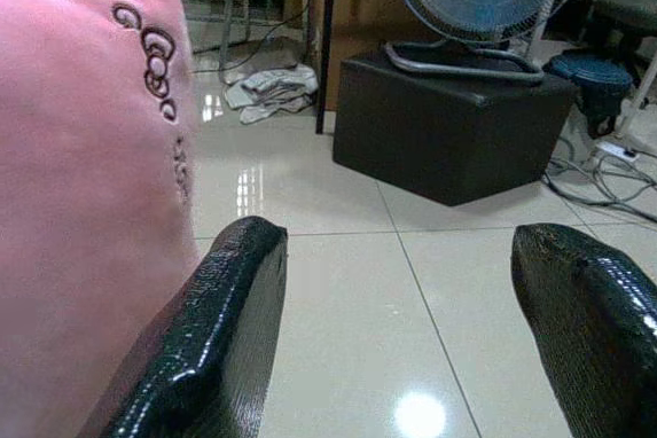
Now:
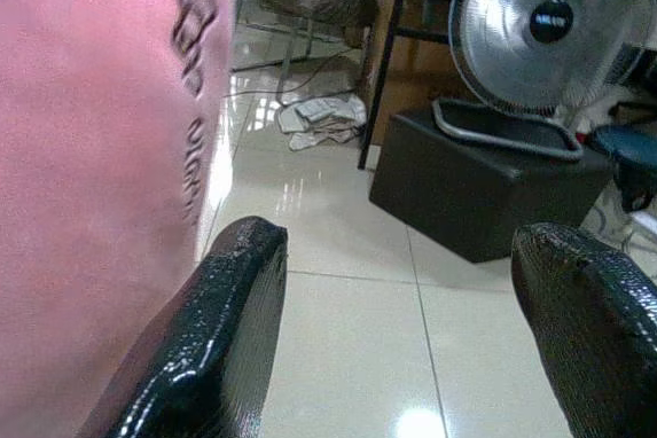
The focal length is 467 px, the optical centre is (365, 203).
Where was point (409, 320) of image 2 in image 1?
[395, 267]
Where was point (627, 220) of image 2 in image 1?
[594, 150]
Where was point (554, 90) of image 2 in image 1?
[506, 7]
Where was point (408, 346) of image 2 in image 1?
[398, 293]
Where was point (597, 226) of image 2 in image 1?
[567, 157]
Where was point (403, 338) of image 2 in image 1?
[391, 286]
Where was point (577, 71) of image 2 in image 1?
out of view
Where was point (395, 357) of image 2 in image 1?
[385, 305]
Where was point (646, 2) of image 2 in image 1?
out of view
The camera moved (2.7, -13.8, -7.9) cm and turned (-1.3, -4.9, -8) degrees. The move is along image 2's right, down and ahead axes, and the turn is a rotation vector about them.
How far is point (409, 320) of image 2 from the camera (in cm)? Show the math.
Match in image 1: (395, 267)
Lens distortion: small
With the camera's turn undone = (395, 267) rotated by (1.3, 4.9, 8) degrees = (427, 263)
Parallax in y = 263 - 320 = -57 px
Pixels from centre = 263 - 203 = 60 px
Depth = (focal length * move down - pixels from centre * move ahead) / parallax = (467 * (-13.8) - 60 * (-7.9)) / (-57) = (-6444.6 - (-474)) / (-57) = -5970.6 / (-57) = 104.7 cm
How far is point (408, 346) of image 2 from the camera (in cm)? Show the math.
Match in image 1: (398, 293)
Lens distortion: small
With the camera's turn undone = (398, 293) rotated by (1.3, 4.9, 8) degrees = (426, 289)
Parallax in y = 289 - 346 = -57 px
Pixels from centre = 289 - 203 = 86 px
Depth = (focal length * move down - pixels from centre * move ahead) / parallax = (467 * (-13.8) - 86 * (-7.9)) / (-57) = (-6444.6 - (-679.4)) / (-57) = -5765.2 / (-57) = 101.1 cm
